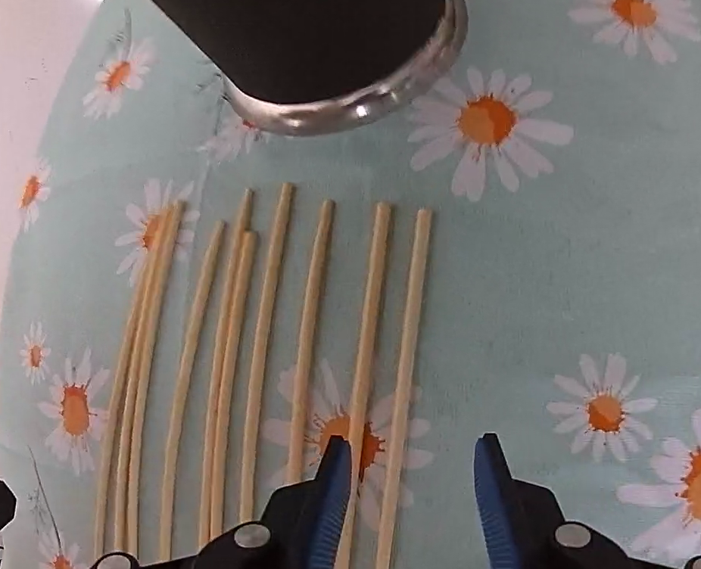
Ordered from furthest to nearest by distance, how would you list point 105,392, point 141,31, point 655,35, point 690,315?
point 141,31
point 105,392
point 655,35
point 690,315

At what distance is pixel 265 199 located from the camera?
193mm

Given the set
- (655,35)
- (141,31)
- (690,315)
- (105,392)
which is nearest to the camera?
(690,315)

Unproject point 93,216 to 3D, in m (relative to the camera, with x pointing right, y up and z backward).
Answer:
(-0.145, 0.041, -0.232)

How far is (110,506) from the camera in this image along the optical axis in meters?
0.195

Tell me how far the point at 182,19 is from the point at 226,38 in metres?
0.019

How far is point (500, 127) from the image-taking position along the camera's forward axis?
166 mm

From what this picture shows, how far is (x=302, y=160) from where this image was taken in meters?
0.191

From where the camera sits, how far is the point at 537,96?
0.164m

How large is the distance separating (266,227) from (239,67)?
0.067 meters

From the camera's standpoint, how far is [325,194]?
0.184 meters

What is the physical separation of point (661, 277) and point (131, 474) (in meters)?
0.239

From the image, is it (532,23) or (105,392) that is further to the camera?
(105,392)

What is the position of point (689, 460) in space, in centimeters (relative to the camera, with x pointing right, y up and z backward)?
(11.6, -5.9, -12.0)

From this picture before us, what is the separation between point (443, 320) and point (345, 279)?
40 mm

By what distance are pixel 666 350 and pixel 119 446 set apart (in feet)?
0.783

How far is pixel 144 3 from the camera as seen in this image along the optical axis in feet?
0.885

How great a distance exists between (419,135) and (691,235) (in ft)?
0.363

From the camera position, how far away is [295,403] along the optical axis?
6.65 inches

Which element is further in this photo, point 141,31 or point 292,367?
point 141,31

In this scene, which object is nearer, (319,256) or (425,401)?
(425,401)

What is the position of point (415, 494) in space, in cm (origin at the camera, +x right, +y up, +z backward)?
(2.2, -7.3, -15.0)

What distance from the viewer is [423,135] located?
0.576 ft
